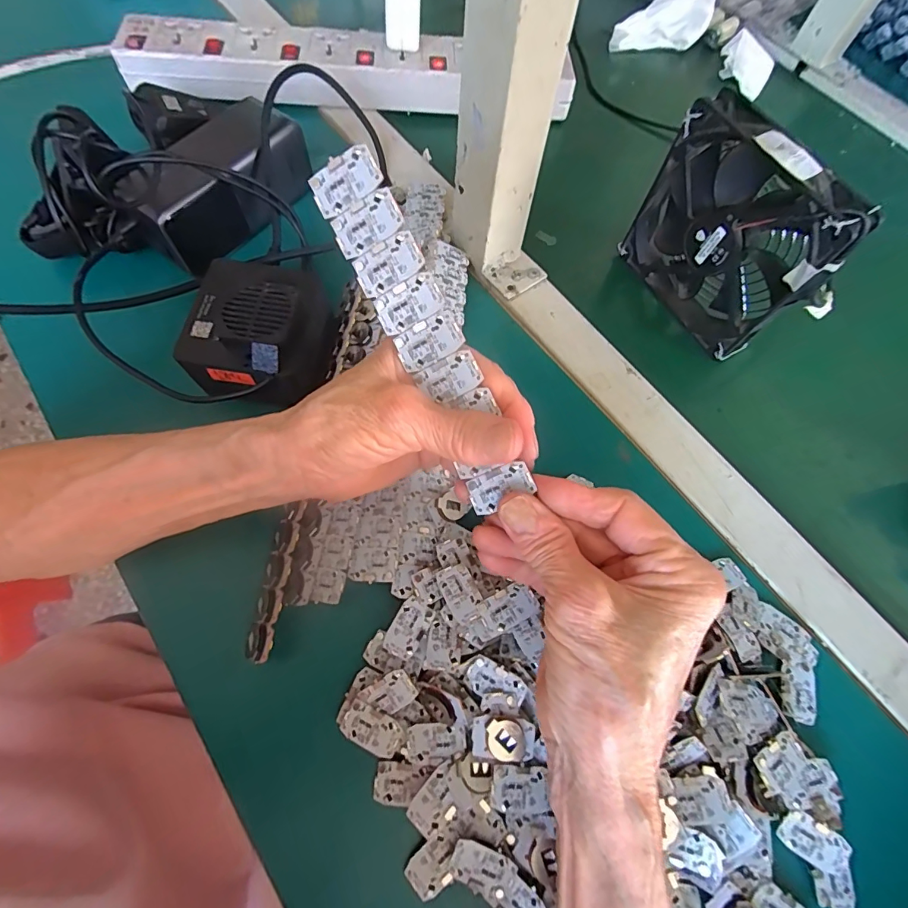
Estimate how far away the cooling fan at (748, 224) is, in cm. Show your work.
Edges: (658, 170), (830, 311)
Actual size ≈ 14.5 cm
Size in pixels = √((830 - 658)² + (311 - 170)²) = 222 px
Focal length ≈ 450 px
Depth = focal length × actual size / size in pixels = 450 × 14.5 / 222 = 29.4 cm
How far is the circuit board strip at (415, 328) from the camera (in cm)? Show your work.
Edges: (351, 146), (531, 494)
Actual size ≈ 16.9 cm
Size in pixels = √((531 - 351)² + (494 - 146)²) = 392 px
Depth = focal length × actual size / size in pixels = 450 × 16.9 / 392 = 19.4 cm
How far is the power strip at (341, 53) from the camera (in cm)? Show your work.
Edges: (111, 50), (461, 76)
Actual size ≈ 30.6 cm
Size in pixels = √((461 - 111)² + (76 - 50)²) = 351 px
Depth = focal length × actual size / size in pixels = 450 × 30.6 / 351 = 39.2 cm
